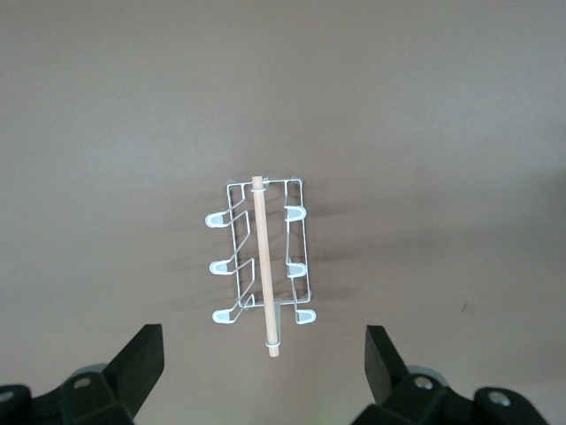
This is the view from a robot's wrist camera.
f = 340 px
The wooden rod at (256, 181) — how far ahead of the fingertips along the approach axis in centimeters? Around 28.9 cm
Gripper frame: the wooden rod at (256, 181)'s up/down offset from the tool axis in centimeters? Up by 8.3 cm
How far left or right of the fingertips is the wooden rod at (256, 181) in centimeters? Left by 2.8 cm
